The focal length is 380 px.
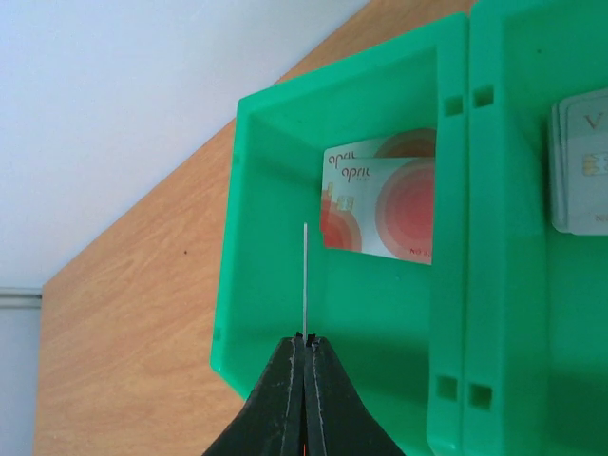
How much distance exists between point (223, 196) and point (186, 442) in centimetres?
20.9

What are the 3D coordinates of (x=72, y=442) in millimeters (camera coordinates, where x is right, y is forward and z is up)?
(-278, 449, -264)

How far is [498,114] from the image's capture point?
11.2 centimetres

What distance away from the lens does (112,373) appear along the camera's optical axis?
41.3cm

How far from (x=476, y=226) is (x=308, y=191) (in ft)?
0.424

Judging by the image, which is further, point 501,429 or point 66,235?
point 66,235

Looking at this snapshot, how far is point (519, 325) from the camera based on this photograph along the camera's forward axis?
0.115 metres

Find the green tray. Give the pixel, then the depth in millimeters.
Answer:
[332,104], 181 millimeters

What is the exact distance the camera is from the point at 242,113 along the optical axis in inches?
7.81

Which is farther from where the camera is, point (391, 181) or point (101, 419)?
point (101, 419)

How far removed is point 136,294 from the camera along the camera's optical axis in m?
0.405

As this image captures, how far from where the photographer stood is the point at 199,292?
1.082 feet

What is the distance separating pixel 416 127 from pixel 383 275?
0.271 feet

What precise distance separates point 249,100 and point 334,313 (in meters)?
0.134

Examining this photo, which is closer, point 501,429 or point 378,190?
point 501,429

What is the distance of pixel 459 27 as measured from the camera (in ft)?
0.413

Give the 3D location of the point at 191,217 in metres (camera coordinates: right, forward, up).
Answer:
(-0.105, 0.359, 0.008)

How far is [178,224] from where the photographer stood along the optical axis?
1.221 ft

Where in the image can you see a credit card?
(304, 271)
